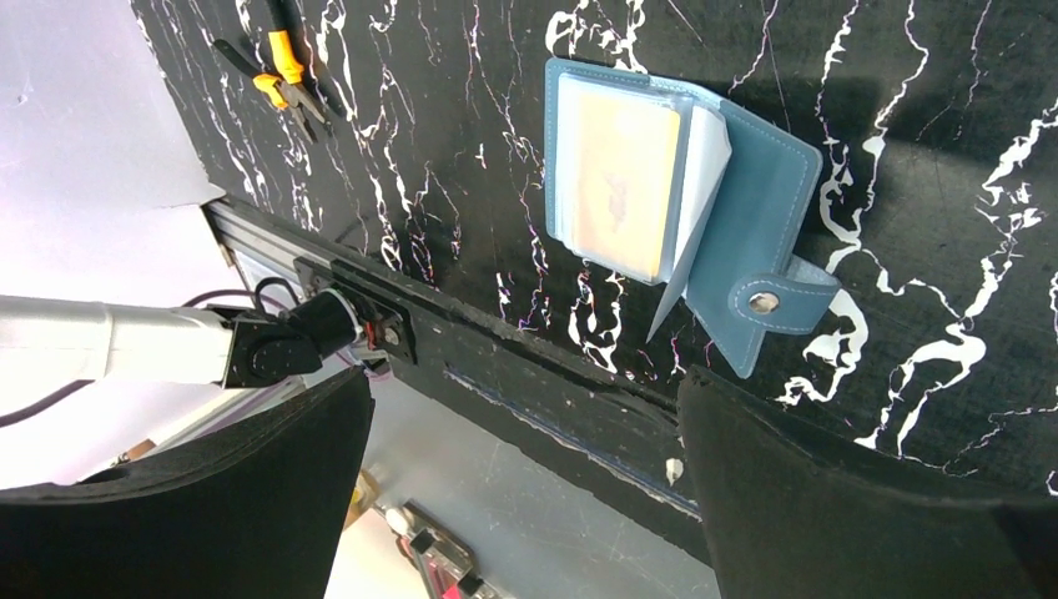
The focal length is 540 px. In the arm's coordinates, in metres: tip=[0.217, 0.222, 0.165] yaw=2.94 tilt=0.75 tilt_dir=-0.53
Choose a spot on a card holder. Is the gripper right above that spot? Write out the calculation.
Card holder: at (681, 180)
Spot straight below the gripper: (724, 208)
Gap right in the picture ≈ -0.027 m
Gap up in the picture ≈ 0.001 m
Picture right, in the arm's axes = (cos(yaw), sin(yaw)) = (cos(2.94), sin(2.94)) = (-0.980, 0.200)
Picture up, in the arm's axes = (-sin(yaw), cos(yaw)) = (-0.200, -0.980)
Move = gap right × picture right + gap up × picture up = -0.027 × (-0.980, 0.200) + 0.001 × (-0.200, -0.980) = (0.026, -0.006) m
Target = tip + move = (0.217, 0.222) + (0.026, -0.006) = (0.243, 0.216) m
Length of the move = √(0.026² + (-0.006)²) = 0.027 m
Lined up (within 0.02 m)? 0.027 ≥ 0.02, so no
